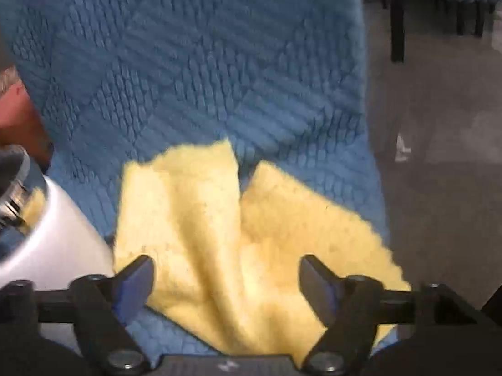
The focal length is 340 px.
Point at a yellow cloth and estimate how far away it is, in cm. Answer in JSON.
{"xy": [225, 253], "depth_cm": 18.1}
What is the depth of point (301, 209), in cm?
20.0
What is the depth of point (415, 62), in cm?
106.2
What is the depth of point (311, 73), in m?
0.24
